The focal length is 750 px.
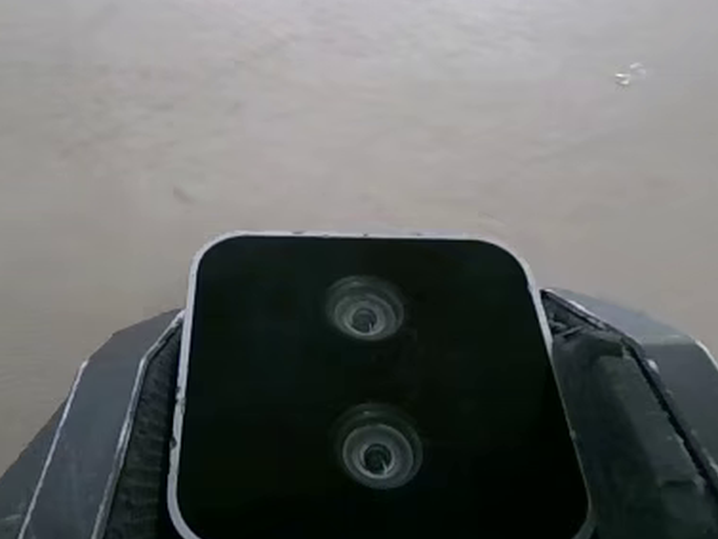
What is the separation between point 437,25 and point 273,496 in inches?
6.11

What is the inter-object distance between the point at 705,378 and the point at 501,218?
75mm

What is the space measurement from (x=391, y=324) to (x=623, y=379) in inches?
1.05

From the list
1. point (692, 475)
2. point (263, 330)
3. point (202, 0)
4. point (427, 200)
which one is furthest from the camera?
point (202, 0)

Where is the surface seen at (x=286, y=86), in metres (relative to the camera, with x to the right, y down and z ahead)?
(-0.016, -0.041, 0.168)

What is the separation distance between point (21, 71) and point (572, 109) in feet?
0.408

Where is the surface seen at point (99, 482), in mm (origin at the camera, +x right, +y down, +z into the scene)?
(-22, 18, 61)

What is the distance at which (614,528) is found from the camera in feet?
0.229

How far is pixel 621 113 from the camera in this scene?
0.596 feet

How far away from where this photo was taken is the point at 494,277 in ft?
0.313

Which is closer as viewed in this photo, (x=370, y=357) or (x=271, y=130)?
(x=370, y=357)

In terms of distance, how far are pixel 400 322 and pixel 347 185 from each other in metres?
0.061

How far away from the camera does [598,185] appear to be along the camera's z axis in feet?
0.519

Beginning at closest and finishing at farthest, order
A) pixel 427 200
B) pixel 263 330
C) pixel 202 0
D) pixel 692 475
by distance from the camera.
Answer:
1. pixel 692 475
2. pixel 263 330
3. pixel 427 200
4. pixel 202 0

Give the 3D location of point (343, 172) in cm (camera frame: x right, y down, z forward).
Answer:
(-0.3, -1.9, 14.9)

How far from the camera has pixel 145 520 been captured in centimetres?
6.7

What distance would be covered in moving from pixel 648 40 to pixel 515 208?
0.096 m

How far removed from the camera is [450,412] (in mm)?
83

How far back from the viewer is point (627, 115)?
18.1 centimetres

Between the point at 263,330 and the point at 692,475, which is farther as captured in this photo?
the point at 263,330

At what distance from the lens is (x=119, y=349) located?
0.082m

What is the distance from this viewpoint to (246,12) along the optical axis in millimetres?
190

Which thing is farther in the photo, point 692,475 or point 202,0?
point 202,0
